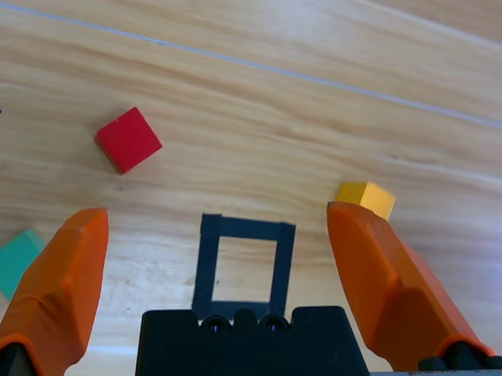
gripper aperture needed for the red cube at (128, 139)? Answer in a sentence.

The real width of the red cube at (128, 139) is roughly 43 mm.

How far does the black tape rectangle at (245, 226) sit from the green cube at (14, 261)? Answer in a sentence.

The actual distance between the green cube at (14, 261) and the black tape rectangle is close to 211 mm.

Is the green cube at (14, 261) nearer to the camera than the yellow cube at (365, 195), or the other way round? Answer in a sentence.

Weighing the yellow cube at (365, 195) against the green cube at (14, 261) for camera distance, the nearer is the green cube.

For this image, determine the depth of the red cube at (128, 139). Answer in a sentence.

In camera coordinates, the red cube at (128, 139) has a depth of 316 mm.

